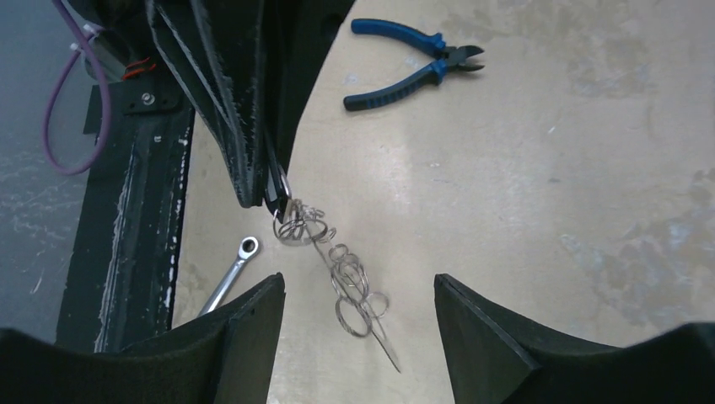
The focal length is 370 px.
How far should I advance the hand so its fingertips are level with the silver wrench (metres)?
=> 0.134
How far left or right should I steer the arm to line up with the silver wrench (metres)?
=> 0.110 left
